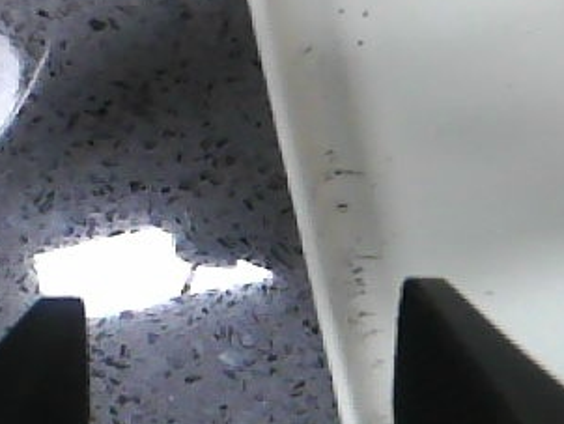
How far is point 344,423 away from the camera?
0.186 meters

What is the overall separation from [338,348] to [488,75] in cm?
6.0

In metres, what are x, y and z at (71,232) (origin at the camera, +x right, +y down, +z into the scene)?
(-0.044, 0.004, 0.195)

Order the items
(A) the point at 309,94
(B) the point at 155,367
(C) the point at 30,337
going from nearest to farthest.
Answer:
(C) the point at 30,337, (A) the point at 309,94, (B) the point at 155,367

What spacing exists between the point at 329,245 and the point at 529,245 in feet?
0.129

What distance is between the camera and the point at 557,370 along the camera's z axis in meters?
0.190

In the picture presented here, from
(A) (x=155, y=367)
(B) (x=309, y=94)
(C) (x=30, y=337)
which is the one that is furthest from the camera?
(A) (x=155, y=367)

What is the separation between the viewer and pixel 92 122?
190mm

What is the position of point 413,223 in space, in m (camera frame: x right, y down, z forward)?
(0.026, 0.002, 0.186)

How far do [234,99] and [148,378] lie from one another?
6.2 cm

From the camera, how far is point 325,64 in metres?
0.178

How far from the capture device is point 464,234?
0.610 ft

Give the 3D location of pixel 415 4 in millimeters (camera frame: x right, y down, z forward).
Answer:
(26, -40, 178)

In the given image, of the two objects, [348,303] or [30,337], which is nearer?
[30,337]

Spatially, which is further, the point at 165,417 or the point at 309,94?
the point at 165,417

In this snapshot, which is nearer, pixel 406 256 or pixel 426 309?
pixel 426 309

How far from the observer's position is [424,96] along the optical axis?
0.181m

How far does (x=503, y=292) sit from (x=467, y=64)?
0.045m

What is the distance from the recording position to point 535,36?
0.585 ft

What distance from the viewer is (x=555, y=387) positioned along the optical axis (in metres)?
0.093

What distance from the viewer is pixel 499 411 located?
8.9cm
